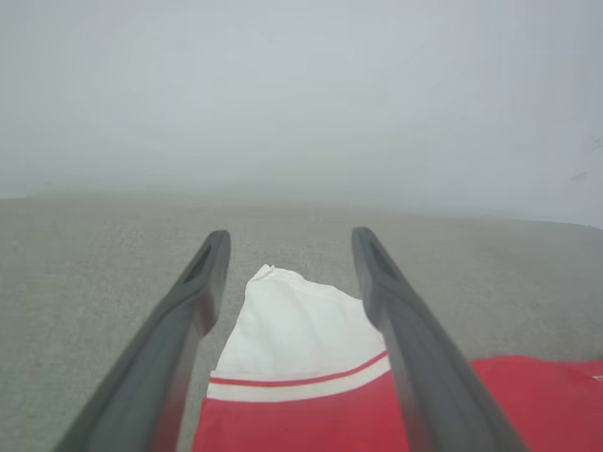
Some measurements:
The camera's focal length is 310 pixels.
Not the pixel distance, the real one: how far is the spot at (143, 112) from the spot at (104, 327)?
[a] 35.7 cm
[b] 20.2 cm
a
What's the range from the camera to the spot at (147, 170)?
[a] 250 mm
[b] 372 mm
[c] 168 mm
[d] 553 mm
d
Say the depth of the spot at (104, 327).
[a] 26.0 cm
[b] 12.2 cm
a
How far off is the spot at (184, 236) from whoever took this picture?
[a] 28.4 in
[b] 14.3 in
b
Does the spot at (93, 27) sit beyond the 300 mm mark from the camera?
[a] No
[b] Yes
b
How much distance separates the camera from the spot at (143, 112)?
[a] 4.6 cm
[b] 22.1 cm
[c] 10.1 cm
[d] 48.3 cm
d
